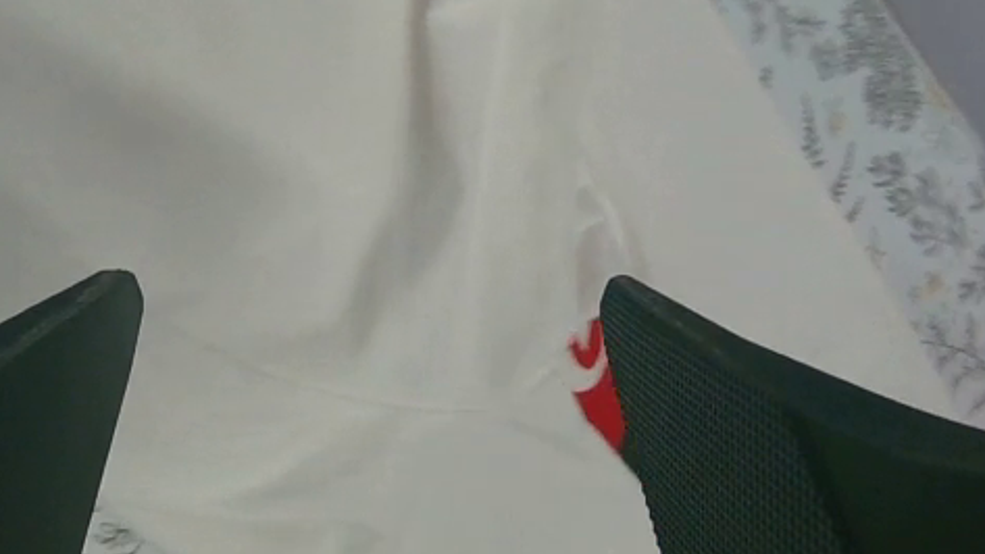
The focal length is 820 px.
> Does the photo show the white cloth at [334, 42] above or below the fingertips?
The white cloth at [334, 42] appears above the fingertips in the photo.
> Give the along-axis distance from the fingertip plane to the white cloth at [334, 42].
Something like 107 mm.
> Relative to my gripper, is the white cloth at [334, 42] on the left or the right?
From what I can see, left.
